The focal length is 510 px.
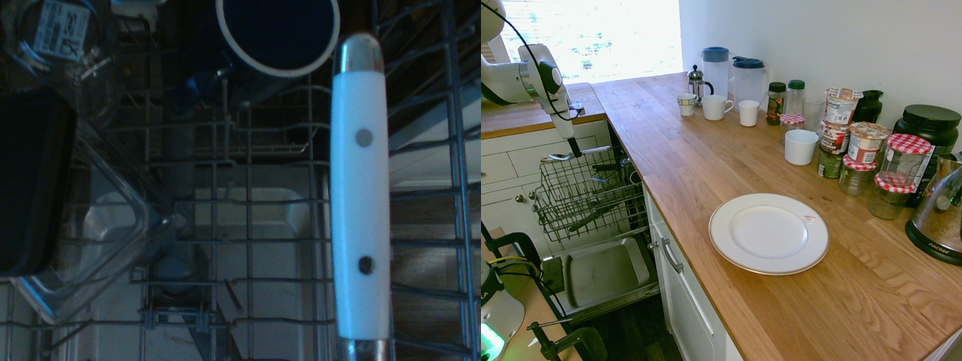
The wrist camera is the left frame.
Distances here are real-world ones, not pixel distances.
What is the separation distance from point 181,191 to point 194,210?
0.019 meters

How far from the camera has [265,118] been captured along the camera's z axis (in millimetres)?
747

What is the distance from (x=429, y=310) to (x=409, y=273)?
0.080 metres

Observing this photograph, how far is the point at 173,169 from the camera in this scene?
0.406 m

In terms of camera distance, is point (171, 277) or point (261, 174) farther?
point (261, 174)

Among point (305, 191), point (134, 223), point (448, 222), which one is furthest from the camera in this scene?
point (448, 222)

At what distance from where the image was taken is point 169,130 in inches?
16.24

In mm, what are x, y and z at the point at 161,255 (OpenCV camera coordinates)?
(-62, 59, 401)

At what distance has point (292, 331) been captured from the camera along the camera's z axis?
2.581ft

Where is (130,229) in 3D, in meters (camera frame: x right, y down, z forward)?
(-0.066, 0.029, 0.308)

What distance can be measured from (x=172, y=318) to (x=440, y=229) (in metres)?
0.821

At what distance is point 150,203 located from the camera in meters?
0.312

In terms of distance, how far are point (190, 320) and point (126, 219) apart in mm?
125

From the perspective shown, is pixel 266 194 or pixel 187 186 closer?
pixel 187 186

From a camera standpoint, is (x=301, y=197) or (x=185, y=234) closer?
(x=185, y=234)

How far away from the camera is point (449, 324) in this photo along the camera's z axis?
1.041 meters

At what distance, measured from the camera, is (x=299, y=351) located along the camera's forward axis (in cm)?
78.3

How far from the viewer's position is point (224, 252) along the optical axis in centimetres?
78.8

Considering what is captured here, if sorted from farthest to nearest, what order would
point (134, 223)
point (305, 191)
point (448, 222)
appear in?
point (448, 222)
point (305, 191)
point (134, 223)

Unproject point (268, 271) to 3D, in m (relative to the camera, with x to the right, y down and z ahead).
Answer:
(0.044, 0.141, 0.793)

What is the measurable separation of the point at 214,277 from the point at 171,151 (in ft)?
0.347

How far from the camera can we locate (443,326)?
40.96 inches

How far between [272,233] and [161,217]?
49.7cm
